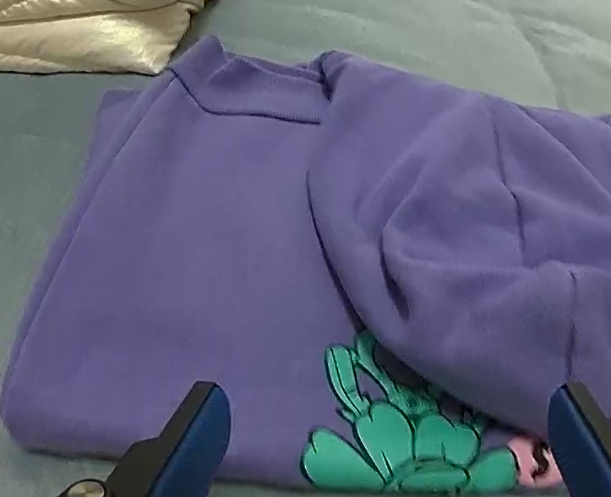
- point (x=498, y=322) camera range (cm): 20
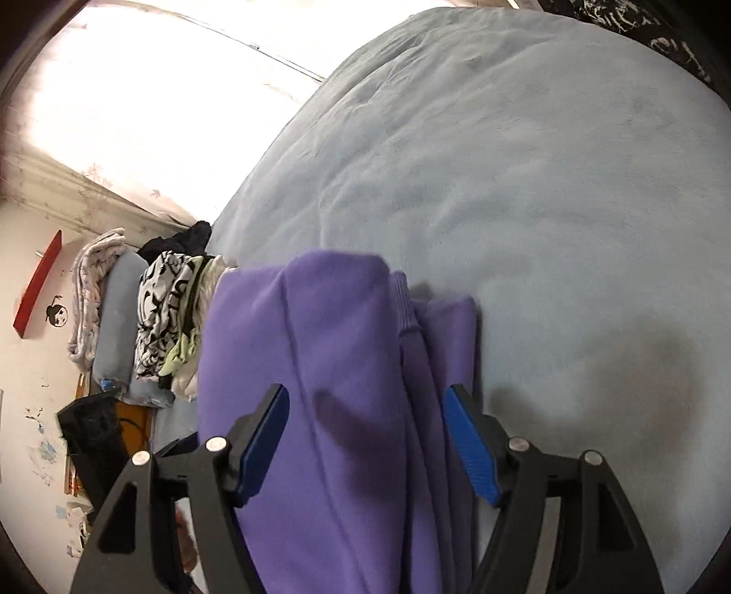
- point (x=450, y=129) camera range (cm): 24
